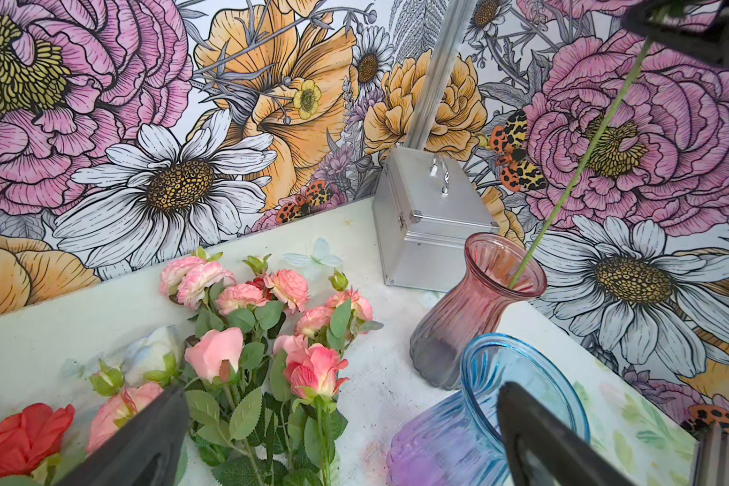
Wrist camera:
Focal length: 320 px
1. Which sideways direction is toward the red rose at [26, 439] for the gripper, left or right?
left
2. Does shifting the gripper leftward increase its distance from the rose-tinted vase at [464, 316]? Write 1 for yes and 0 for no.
1
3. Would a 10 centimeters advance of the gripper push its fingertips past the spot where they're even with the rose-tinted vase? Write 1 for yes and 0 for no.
0
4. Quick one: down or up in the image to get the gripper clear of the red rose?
up
